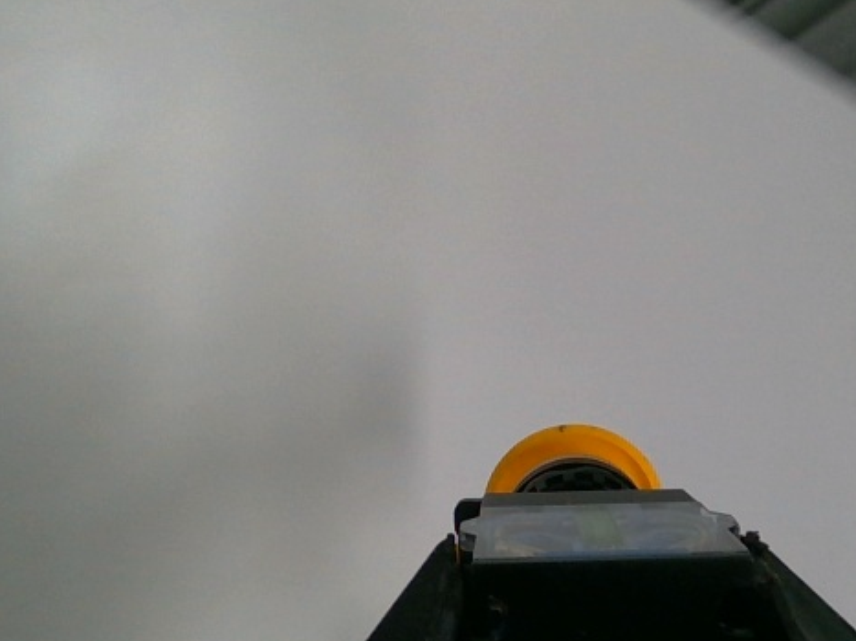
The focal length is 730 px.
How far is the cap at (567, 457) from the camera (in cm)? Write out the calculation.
Physical size ≈ 2.7 cm
Endpoints: (500, 459), (647, 456)
Size in the image = √((647 - 500)² + (459 - 456)²) = 147 px
Distance from the camera = focal length × physical size / size in the image = 730 × 2.7 / 147 = 13.4 cm
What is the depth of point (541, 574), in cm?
8.0
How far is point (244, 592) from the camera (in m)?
0.203
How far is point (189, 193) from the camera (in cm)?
22.1
